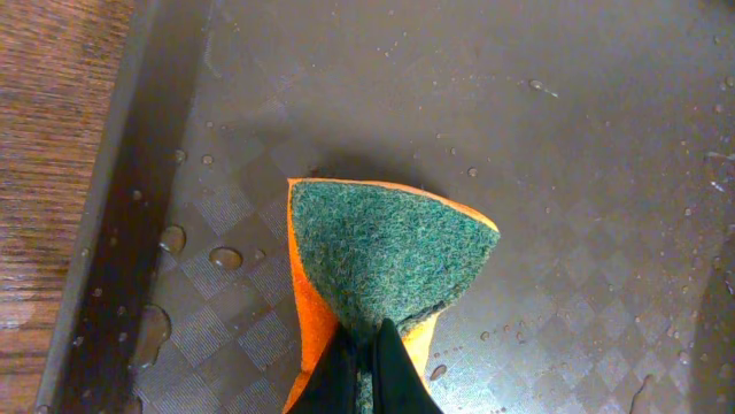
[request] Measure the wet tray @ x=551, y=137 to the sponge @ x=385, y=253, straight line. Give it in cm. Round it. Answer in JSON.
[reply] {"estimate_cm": 9}
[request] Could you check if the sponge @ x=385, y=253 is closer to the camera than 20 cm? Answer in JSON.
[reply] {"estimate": true}
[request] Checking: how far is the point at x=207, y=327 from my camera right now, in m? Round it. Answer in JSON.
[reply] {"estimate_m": 0.10}
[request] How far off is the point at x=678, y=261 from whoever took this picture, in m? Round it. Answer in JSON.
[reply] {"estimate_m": 0.15}
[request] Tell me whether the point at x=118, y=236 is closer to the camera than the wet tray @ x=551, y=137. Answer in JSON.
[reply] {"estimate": true}
